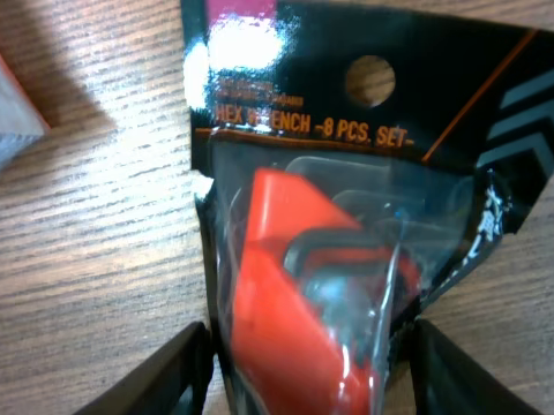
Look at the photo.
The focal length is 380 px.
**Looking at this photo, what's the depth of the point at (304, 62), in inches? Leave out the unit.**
3.2

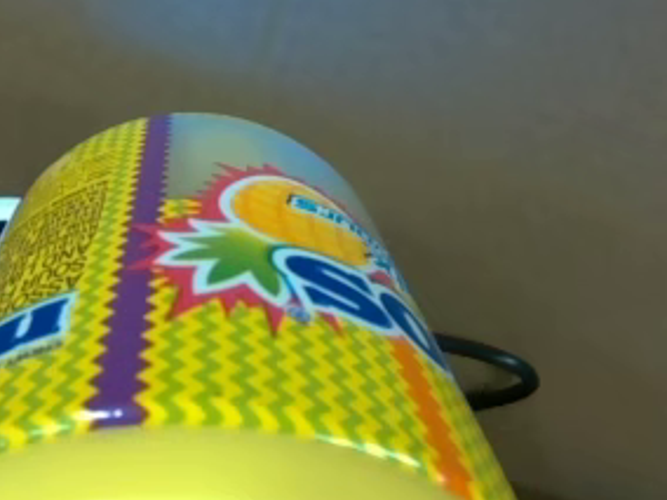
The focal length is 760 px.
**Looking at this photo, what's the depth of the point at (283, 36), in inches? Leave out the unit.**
6.4

